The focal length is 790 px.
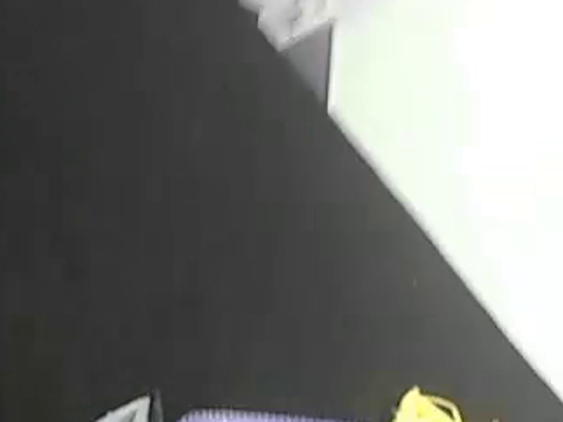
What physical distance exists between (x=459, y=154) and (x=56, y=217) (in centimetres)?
88.8

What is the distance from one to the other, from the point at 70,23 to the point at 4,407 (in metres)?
0.149

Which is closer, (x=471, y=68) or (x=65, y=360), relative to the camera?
(x=65, y=360)

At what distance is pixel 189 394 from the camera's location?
28.0 centimetres

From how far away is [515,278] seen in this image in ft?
3.028

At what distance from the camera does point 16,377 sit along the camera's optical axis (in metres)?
0.222

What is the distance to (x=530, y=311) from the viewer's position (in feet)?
2.912

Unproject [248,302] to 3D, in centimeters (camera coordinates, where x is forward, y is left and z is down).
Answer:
(32.9, 1.4, 3.8)

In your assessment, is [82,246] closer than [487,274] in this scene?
Yes

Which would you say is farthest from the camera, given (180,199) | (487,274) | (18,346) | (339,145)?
(487,274)

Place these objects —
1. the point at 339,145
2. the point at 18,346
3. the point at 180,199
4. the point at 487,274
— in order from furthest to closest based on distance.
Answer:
the point at 487,274
the point at 339,145
the point at 180,199
the point at 18,346

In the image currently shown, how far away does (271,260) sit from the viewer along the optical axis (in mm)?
354

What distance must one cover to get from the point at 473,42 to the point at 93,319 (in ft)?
3.421

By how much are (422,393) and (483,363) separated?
0.105 meters

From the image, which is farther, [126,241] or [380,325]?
[380,325]

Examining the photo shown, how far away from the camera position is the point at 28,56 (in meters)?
0.271

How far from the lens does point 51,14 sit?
28.8cm

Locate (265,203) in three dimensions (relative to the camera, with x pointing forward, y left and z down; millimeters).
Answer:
(366, 7, -4)

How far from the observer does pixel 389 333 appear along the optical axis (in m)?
0.428

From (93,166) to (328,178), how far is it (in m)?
0.174

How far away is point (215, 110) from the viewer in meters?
0.356

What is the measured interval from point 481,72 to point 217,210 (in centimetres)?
89.9

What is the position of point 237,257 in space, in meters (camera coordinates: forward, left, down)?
(0.334, 0.018, 0.020)
